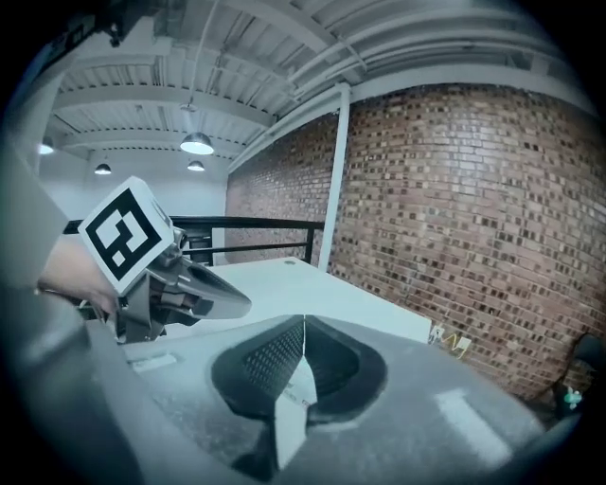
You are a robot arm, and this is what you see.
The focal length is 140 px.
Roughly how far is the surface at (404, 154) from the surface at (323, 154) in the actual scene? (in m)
Around 0.89 metres
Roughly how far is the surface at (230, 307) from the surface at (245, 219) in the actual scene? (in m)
Around 0.93 metres
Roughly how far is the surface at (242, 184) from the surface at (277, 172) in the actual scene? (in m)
Around 1.83 metres
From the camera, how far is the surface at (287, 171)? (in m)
Around 2.00 metres
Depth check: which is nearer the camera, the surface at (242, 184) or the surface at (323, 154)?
The surface at (323, 154)
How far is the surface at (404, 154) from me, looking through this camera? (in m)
Around 0.89 metres
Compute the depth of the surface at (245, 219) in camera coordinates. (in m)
Around 0.97 metres
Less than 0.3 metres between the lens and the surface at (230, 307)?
Yes
